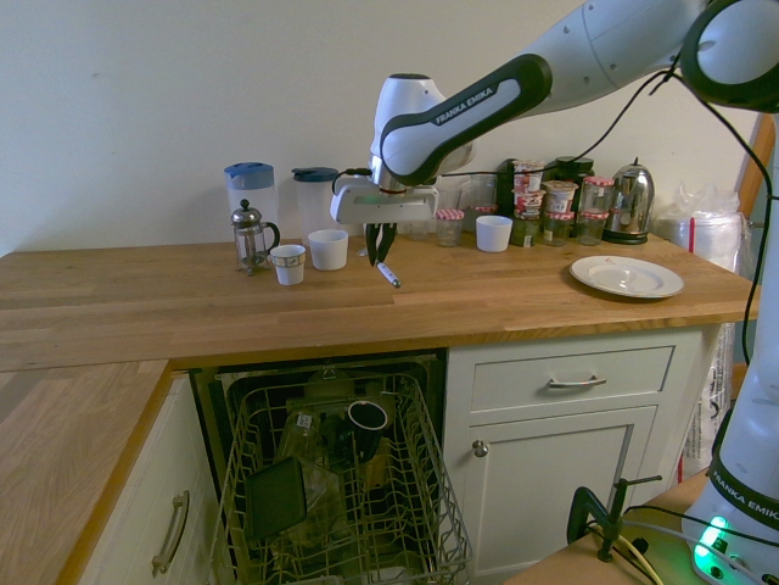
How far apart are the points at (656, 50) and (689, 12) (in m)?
0.043
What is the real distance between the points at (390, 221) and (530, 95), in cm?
36.7
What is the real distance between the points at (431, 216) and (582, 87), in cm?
38.1
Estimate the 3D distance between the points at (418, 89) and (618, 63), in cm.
29.0
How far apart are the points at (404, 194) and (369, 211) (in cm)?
7.1
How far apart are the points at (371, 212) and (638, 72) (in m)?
0.454
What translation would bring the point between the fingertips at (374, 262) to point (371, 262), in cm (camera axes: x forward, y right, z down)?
-1.7, -0.4, 0.1
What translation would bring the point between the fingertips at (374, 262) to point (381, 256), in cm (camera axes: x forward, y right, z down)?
-1.7, 1.5, -1.1
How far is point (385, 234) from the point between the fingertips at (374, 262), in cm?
7.0
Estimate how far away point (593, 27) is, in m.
0.558
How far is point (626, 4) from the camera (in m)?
0.535
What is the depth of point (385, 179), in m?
0.820
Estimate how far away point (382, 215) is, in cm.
88.0
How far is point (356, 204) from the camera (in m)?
0.847
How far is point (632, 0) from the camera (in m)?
0.531
